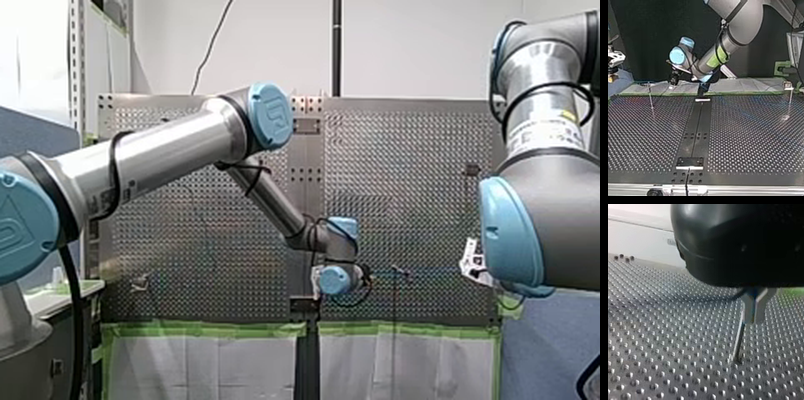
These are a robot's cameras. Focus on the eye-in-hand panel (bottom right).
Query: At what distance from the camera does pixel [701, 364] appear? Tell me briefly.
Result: 11.9 inches or so.
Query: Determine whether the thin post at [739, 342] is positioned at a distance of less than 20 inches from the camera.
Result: yes
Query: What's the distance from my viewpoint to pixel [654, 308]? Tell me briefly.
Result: About 17.0 inches.
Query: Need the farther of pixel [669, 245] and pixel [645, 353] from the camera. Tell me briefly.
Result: That's pixel [669, 245].
